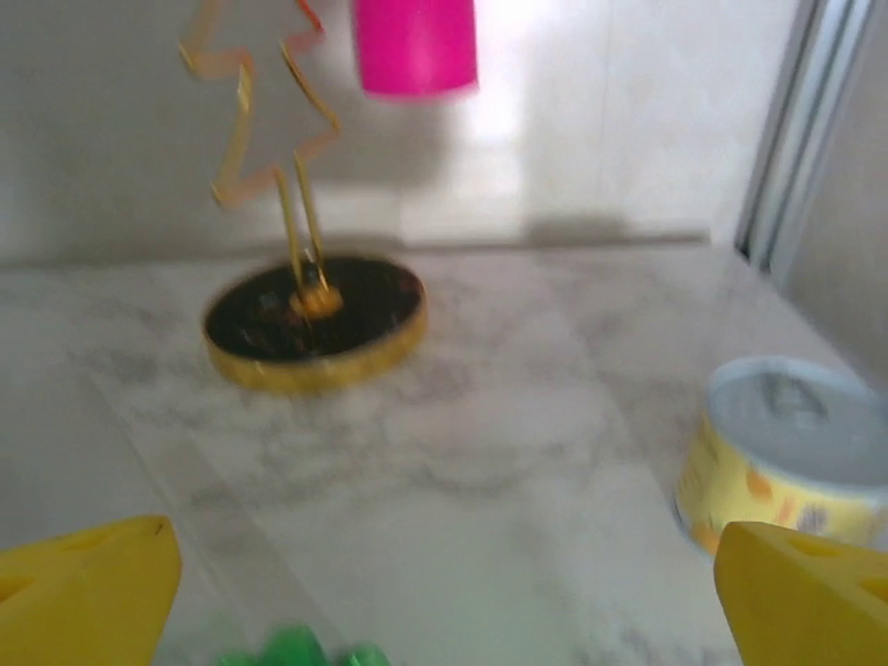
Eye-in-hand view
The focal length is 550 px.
[request] From this camera angle, which side of the short can at (784, 450) should you avoid searching to find the pink cup at (414, 42): right or left?
1) right 2) left
[reply] 1)
[request] Raising the minimum range of a depth filter until one of the short can at (784, 450) or the pink cup at (414, 42) is dropped, which goes first?
1) the pink cup 2) the short can
[reply] 2)
[request] If the pink cup at (414, 42) and the short can at (784, 450) swapped places, which one would move leftward in the picture, the short can at (784, 450) or the pink cup at (414, 42)?
1) the short can 2) the pink cup
[reply] 1)
